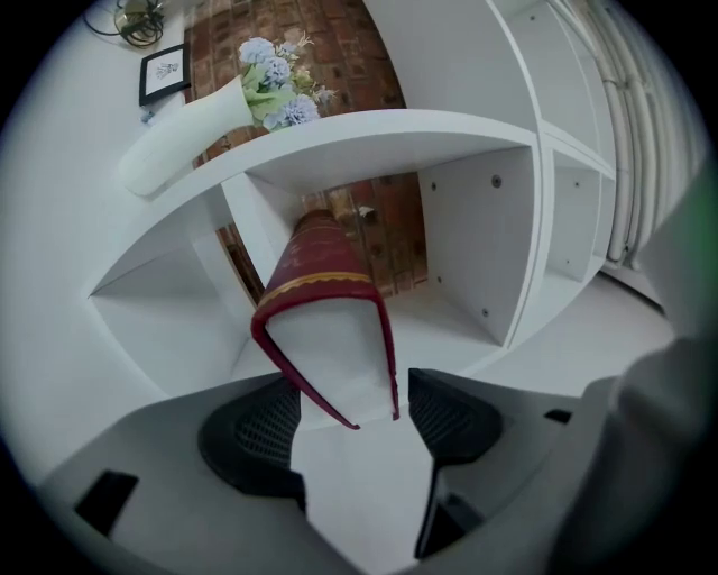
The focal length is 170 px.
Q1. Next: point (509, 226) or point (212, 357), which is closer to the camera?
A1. Point (509, 226).

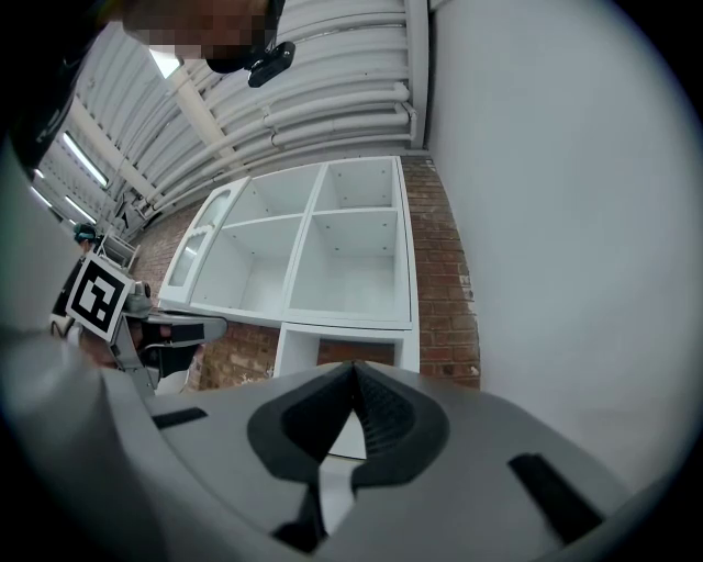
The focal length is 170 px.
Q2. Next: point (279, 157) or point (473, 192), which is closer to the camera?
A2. Point (473, 192).

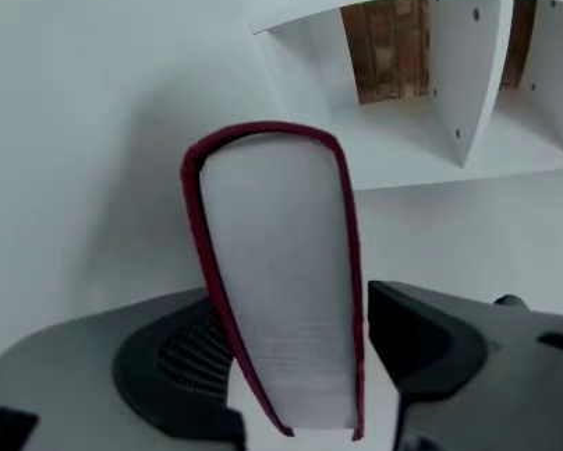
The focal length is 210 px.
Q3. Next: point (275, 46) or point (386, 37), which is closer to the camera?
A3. Point (275, 46).

